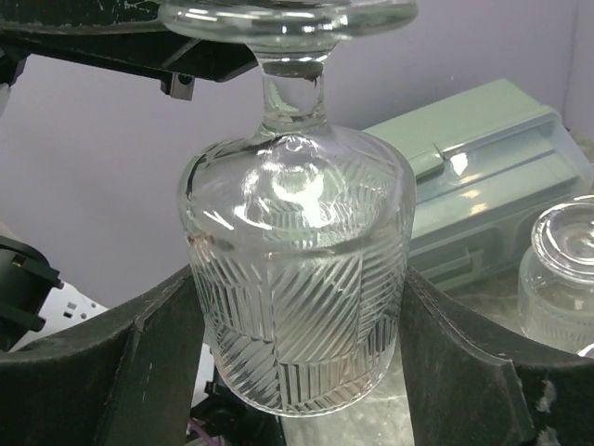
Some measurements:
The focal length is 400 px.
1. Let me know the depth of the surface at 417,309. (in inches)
4.1
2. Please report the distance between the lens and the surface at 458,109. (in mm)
553
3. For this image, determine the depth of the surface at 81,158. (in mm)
607
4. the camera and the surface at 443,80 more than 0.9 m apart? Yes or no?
no
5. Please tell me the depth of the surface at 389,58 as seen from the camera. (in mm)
625
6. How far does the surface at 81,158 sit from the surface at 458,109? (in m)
0.552
